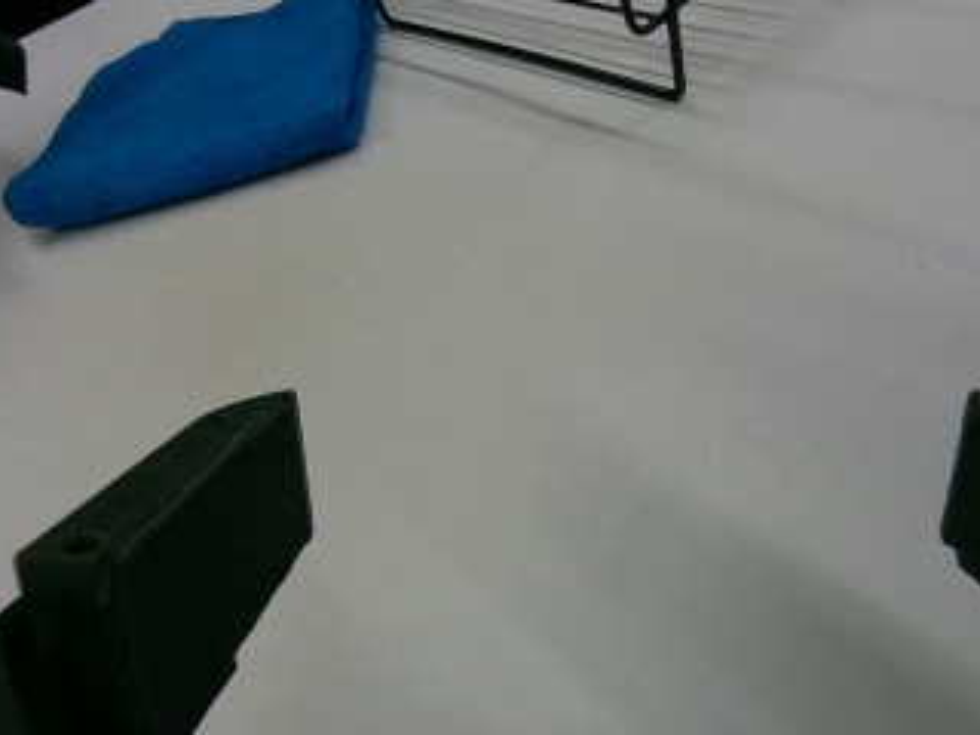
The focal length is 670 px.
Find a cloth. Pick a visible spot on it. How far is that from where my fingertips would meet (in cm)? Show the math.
Where the fingertips would meet: at (615, 406), depth ≈ 11.2 cm
Cloth: at (206, 99), depth ≈ 32.1 cm
Forward = object depth - fingertip depth = 32.1 - 11.2 = 20.9 cm
Right of the fingertips ≈ -18.2 cm
Down from the fingertips ≈ -13.7 cm
Distance = √(forward² + right² + down²) = √(20.9² + (-18.2)² + (-13.7)²) = 30.9 cm
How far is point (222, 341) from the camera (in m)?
0.224
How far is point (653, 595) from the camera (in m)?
0.141
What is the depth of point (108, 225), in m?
0.292
